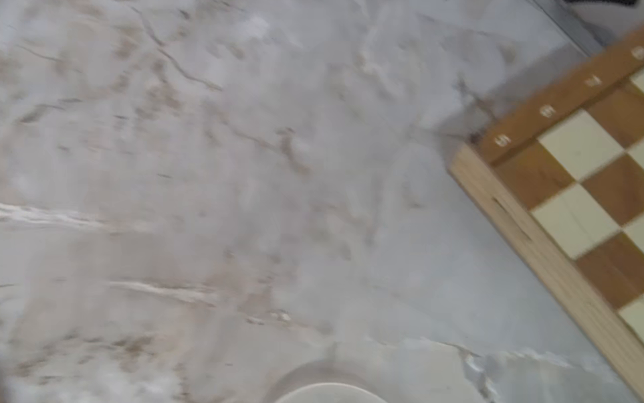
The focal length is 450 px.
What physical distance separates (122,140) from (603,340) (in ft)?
0.90

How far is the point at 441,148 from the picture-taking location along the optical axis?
0.28m

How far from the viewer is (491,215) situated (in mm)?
262

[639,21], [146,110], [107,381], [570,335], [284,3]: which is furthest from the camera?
[639,21]

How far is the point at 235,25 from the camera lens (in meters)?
0.31

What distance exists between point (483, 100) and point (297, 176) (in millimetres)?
110

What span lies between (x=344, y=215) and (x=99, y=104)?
0.18m

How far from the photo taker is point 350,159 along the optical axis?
0.28 metres

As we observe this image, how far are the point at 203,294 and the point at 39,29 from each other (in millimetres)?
230

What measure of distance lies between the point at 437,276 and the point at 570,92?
0.10 meters

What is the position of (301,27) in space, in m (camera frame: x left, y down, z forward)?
(0.017, -0.102, 0.313)

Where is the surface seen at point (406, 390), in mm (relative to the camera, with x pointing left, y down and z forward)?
(-40, 88, 231)

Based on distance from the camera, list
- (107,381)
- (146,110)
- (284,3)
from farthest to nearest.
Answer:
(284,3), (146,110), (107,381)

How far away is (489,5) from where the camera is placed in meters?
0.32

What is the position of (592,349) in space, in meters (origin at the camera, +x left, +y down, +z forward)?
(-0.122, 0.068, 0.244)

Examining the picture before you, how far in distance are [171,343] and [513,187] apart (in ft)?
0.61

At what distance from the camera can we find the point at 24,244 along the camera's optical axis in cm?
24.8

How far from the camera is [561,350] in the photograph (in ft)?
0.80

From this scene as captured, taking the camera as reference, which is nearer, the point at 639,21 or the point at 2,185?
the point at 2,185

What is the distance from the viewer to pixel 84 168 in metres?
0.27

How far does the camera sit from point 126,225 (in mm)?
256

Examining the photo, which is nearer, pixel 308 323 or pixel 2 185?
pixel 308 323

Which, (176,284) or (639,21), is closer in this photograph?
(176,284)
